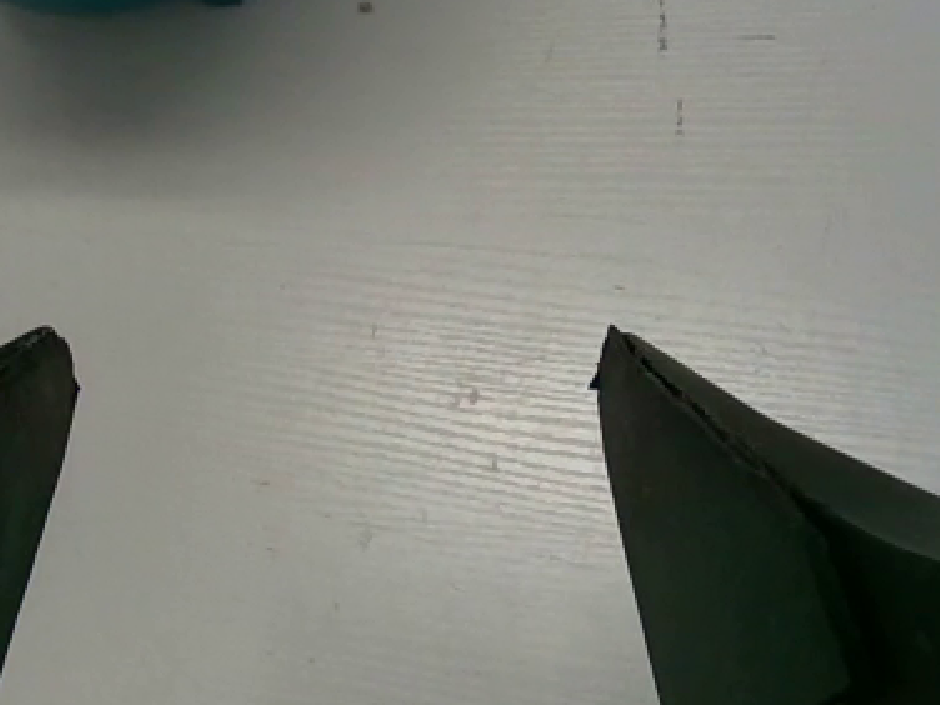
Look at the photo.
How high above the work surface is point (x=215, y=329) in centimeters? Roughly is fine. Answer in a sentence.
Its height is 0 cm.

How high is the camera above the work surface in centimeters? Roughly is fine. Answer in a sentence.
The camera is at 31 cm.

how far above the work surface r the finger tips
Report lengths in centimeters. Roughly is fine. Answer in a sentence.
The drop is 17 cm.

